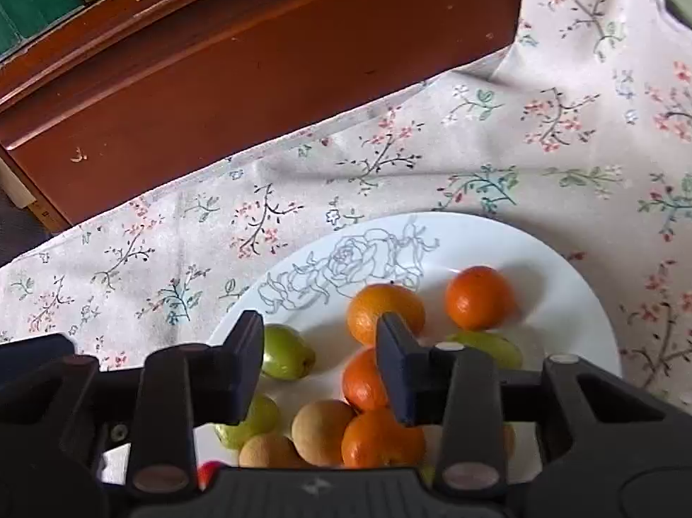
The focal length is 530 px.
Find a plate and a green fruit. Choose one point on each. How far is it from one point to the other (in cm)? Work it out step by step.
Plate: pixel (569, 285), depth ≈ 21.4 cm
Green fruit: pixel (286, 349), depth ≈ 24.0 cm
Difference across the image ≈ 13.1 cm
Depth difference = 24.0 − 21.4 = 2.6 cm
Distance = √(difference across the image² + depth difference²) = √(13.1² + 2.6²) = 13.4 cm
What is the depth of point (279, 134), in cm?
38.6
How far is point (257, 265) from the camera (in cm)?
32.5
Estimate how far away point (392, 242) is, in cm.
27.9
